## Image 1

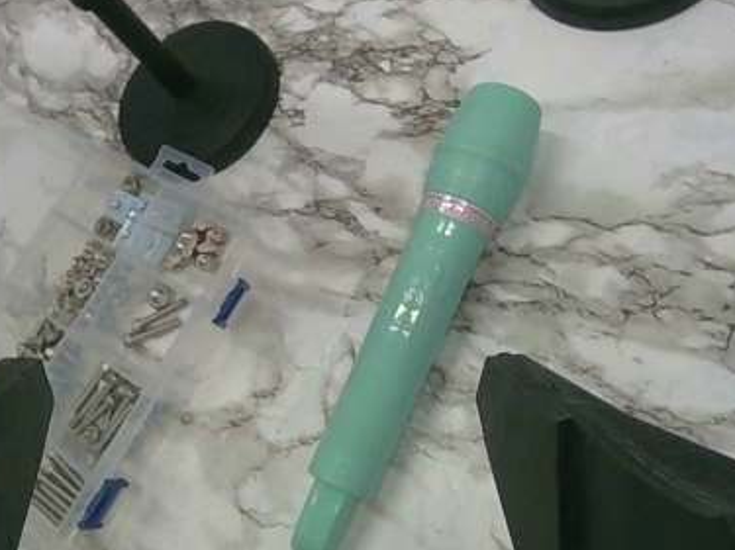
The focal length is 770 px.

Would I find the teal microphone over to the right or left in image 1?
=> Right
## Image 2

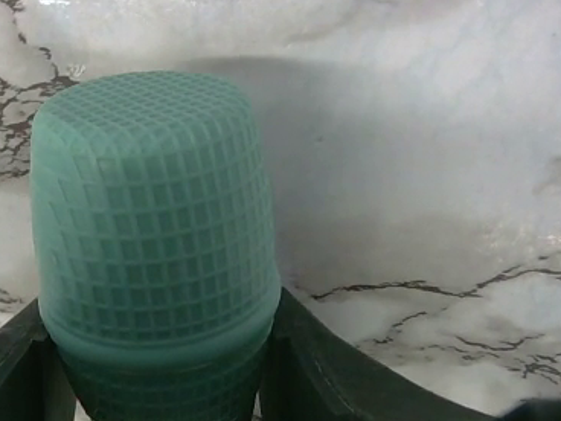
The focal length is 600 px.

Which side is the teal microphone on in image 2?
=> Left
